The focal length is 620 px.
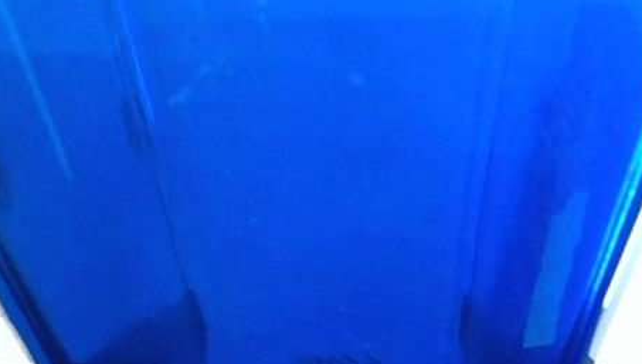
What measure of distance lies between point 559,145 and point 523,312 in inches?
0.91

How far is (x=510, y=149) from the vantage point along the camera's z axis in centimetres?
6.5

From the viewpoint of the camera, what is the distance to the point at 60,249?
0.070m

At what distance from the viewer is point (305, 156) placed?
0.066 meters

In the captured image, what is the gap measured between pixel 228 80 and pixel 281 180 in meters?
0.012

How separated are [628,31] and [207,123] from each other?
0.042 metres

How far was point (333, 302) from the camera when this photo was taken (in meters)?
0.076

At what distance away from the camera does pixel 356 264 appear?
73 millimetres

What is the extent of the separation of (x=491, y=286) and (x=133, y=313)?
0.144 ft

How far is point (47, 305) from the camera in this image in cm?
7.4

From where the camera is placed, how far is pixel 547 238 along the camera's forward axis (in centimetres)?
7.0

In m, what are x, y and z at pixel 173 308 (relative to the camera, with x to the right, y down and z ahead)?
(-0.018, 0.016, 0.075)

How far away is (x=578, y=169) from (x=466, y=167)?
1.2 cm

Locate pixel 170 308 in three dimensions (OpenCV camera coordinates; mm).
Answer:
(-18, 16, 75)

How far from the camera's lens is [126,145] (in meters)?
0.065

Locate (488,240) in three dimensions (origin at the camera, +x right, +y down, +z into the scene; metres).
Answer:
(0.019, 0.007, 0.071)

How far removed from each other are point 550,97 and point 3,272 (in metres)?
0.064

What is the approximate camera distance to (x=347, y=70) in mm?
61
